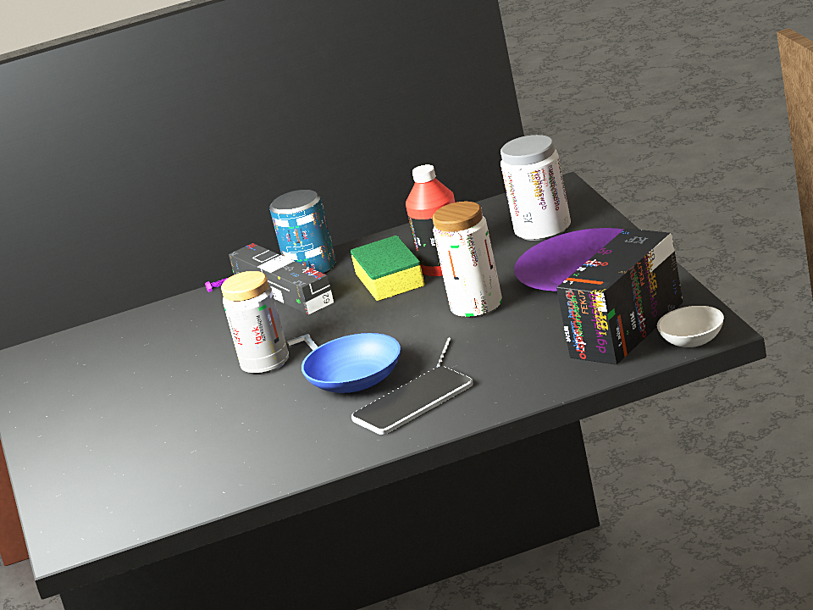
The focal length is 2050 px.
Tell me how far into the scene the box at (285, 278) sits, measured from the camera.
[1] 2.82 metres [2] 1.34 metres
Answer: [1]
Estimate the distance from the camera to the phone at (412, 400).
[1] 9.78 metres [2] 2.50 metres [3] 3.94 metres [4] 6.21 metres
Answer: [2]
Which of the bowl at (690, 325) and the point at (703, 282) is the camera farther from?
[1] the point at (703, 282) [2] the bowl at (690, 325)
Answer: [1]
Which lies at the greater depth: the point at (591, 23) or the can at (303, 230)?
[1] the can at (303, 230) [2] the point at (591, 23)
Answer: [2]
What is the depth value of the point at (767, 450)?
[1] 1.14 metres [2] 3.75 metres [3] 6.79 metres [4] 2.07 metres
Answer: [2]
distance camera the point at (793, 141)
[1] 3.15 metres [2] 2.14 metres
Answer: [1]
